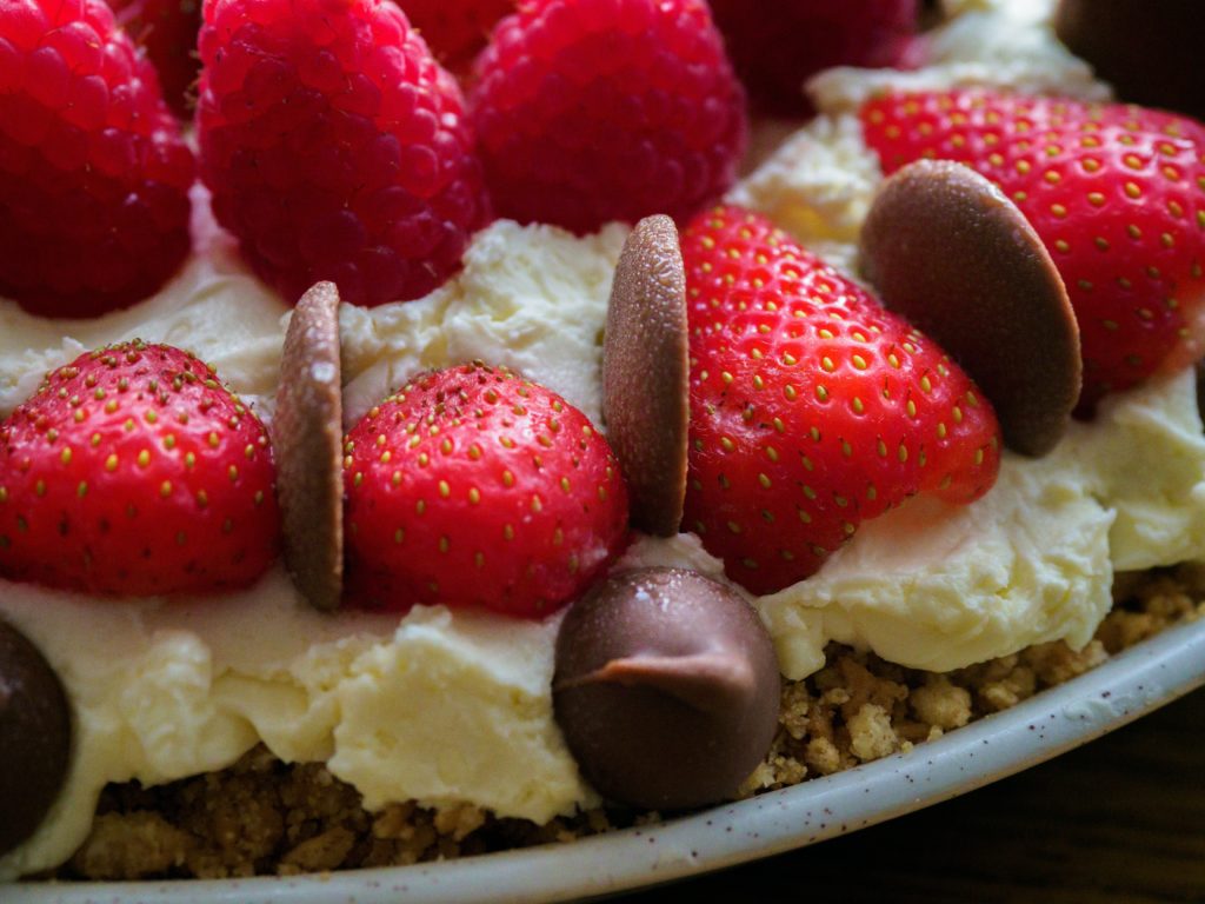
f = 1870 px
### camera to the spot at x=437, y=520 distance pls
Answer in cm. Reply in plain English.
Roughly 14 cm from the viewpoint.

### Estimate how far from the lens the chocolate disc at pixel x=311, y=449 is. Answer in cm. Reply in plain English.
I'd estimate 13 cm.

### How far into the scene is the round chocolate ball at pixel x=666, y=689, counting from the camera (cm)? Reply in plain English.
Looks like 13 cm.

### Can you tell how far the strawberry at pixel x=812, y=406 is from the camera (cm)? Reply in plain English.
I'd say 14 cm.

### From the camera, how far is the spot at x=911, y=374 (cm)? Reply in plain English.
It's roughly 15 cm from the lens.

